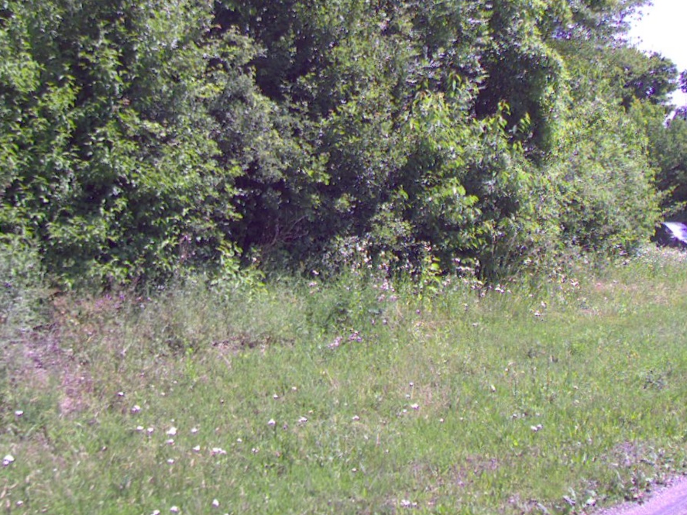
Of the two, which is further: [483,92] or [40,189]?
[483,92]

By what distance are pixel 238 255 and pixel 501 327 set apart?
3239 mm

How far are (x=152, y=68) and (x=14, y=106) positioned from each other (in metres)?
1.44

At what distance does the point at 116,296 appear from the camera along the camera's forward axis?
6.55 meters

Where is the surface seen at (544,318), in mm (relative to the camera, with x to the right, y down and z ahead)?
(2577, 757, 10492)

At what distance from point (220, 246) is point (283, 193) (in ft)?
5.29

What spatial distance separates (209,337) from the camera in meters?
7.03

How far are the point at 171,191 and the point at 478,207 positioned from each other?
5.42 metres

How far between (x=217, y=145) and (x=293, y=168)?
97 centimetres

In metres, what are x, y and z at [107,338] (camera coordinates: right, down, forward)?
(-2.06, 0.68, 6.53)

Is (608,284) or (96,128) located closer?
(96,128)

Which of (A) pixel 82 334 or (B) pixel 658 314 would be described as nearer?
(A) pixel 82 334

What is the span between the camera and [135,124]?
22.4 ft

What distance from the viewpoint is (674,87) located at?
83.6 meters

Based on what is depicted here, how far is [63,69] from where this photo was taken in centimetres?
632

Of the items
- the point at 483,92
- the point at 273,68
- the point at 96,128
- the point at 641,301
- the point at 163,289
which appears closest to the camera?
the point at 96,128

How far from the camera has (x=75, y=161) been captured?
6.92m

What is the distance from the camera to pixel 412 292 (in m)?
9.75

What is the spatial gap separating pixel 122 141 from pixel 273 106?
8.69 feet

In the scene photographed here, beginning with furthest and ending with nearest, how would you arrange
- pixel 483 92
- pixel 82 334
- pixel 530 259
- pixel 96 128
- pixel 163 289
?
1. pixel 483 92
2. pixel 530 259
3. pixel 163 289
4. pixel 96 128
5. pixel 82 334

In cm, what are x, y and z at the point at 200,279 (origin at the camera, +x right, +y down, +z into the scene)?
(-149, 22, 792)

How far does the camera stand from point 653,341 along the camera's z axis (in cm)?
980

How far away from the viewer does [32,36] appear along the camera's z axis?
7082 millimetres
